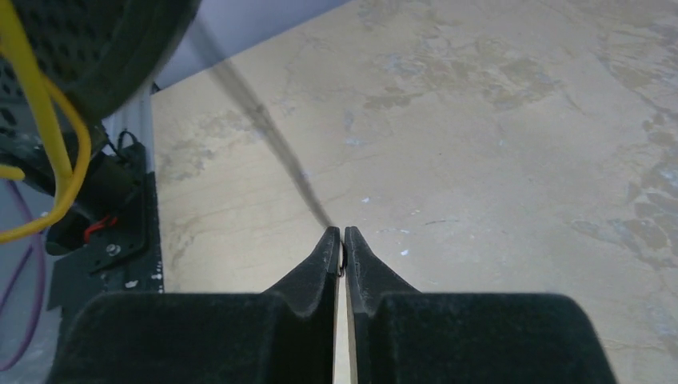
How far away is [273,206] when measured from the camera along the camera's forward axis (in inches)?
15.06

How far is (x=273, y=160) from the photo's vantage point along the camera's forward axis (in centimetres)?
42.4

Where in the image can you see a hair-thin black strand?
[276,136]

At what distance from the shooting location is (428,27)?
50.9cm

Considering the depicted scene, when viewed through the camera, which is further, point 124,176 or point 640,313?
point 124,176

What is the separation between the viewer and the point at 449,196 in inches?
13.18

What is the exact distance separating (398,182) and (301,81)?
24.5 cm

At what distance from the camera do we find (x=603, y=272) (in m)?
0.262

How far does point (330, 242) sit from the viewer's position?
0.391 feet

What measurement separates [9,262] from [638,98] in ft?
2.408

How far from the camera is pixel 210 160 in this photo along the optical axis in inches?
17.84

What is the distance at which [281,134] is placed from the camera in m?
0.450

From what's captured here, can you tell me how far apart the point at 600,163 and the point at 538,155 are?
5.1 cm

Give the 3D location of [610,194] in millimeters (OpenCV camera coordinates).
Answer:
(229, -3, 296)

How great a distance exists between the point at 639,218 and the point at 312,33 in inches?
20.28

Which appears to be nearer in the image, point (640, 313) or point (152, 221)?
point (640, 313)

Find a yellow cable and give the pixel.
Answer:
[56, 136]

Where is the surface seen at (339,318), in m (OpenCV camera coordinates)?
(-0.002, 0.034, 0.099)

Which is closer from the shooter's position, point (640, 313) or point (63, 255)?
point (640, 313)
